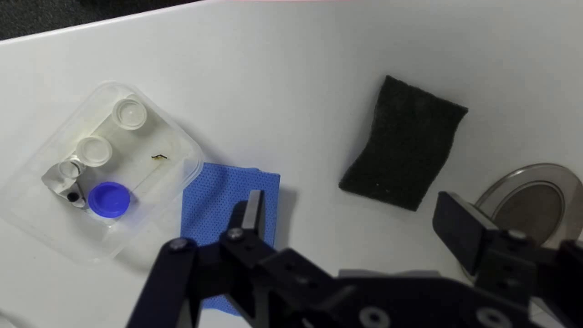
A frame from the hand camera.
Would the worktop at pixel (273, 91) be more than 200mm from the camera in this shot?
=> yes
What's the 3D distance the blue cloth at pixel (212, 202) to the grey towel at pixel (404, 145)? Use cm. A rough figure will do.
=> ~23cm
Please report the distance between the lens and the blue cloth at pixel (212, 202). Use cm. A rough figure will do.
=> ~37cm
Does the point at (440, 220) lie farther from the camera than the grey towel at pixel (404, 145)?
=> no
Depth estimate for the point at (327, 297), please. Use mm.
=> ~80mm
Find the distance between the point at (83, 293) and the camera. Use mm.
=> ~399mm
